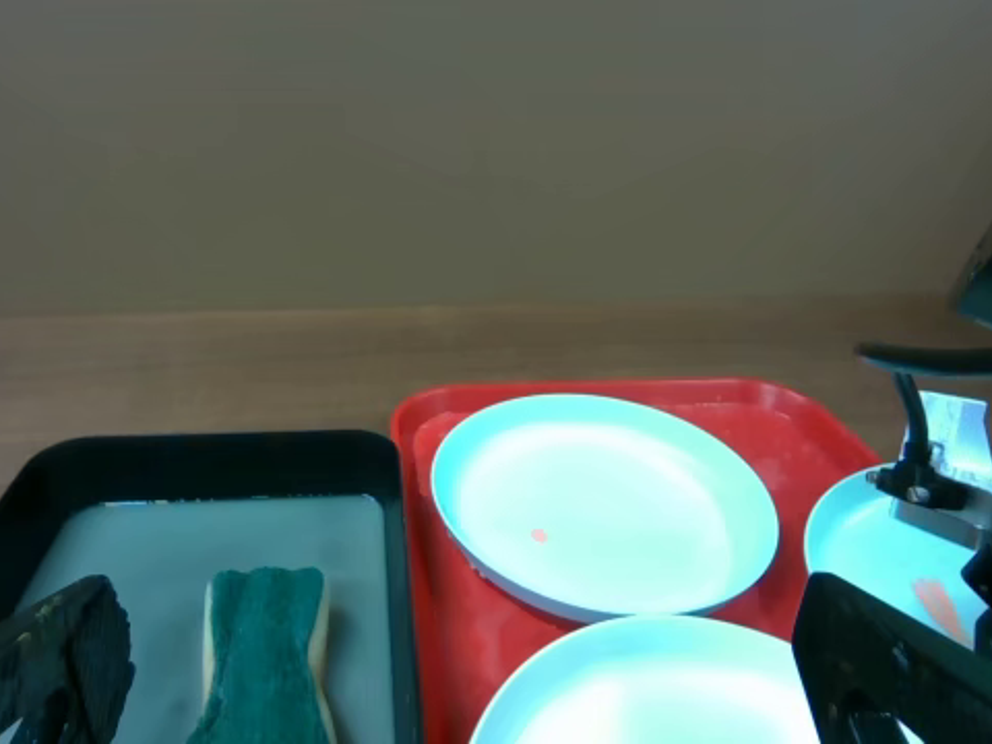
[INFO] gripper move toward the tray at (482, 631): Right 10mm, down 167mm, forward 151mm
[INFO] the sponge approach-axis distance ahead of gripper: 132mm
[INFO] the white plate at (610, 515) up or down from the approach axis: Down
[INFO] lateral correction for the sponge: Left
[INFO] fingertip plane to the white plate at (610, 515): 233mm
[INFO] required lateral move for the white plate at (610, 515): Right
